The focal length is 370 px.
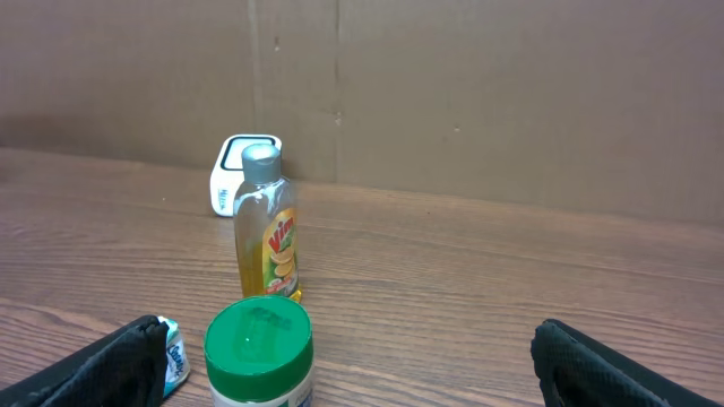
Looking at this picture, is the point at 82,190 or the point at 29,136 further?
the point at 29,136

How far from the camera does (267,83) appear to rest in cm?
61.0

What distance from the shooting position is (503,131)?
566 millimetres

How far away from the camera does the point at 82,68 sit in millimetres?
674

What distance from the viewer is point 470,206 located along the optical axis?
58.9 centimetres

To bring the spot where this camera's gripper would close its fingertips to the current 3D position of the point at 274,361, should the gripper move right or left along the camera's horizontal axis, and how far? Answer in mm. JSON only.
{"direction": "left", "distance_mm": 46}

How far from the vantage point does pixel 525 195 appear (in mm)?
600

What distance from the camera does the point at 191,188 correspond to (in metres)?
0.62

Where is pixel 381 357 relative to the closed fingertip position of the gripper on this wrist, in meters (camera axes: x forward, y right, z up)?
(0.220, 0.020, -0.099)

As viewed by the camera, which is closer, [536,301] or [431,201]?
[536,301]

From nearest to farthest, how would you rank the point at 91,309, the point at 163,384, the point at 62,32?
the point at 163,384
the point at 91,309
the point at 62,32

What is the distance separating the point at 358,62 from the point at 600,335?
46.8 centimetres

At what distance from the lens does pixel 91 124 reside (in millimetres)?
721

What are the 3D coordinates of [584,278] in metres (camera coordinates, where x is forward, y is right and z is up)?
(0.427, 0.264, -0.090)

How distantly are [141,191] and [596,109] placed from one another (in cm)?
71.2

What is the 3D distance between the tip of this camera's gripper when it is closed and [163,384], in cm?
5.3

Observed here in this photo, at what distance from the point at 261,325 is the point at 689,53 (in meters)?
0.62

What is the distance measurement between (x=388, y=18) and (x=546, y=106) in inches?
10.50

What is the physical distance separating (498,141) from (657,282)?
0.898ft

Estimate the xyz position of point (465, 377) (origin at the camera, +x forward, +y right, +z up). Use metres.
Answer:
(0.300, 0.088, -0.144)

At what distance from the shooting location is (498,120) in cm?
56.0

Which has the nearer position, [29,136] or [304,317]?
[304,317]

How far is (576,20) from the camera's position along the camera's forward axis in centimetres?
48.8

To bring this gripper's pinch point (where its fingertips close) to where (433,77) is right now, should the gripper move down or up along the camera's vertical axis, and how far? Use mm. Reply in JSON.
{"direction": "up", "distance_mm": 223}

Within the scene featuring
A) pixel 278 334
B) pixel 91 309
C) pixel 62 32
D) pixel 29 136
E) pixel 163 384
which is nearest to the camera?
pixel 163 384

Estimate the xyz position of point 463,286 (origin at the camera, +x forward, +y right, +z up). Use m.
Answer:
(0.406, 0.116, -0.094)

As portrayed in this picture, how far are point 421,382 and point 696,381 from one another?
0.758 ft
